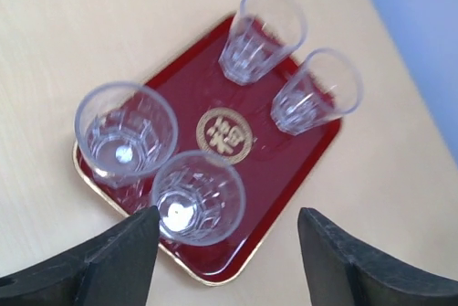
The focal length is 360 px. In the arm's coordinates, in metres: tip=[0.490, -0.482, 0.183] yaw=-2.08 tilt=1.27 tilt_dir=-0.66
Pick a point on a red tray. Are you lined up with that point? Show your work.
Red tray: at (273, 161)
Spot straight below the gripper: (153, 257)
Offset right in the picture ~ 0.107 m
Offset up in the picture ~ 0.096 m
Picture right, in the arm's axes = (cos(yaw), sin(yaw)) = (cos(-2.08), sin(-2.08)) = (-0.487, -0.873)
Picture up, in the arm's axes = (-sin(yaw), cos(yaw)) = (0.873, -0.487)
Move = offset right * picture right + offset up * picture up = 0.107 * (-0.487, -0.873) + 0.096 * (0.873, -0.487) = (0.032, -0.140) m
New position = tip + move = (0.490, -0.482) + (0.032, -0.140) = (0.522, -0.622) m
Distance to move = sqrt(0.032**2 + (-0.140)**2) = 0.144 m
Lined up (within 0.02 m)? 0.144 >= 0.02, so no
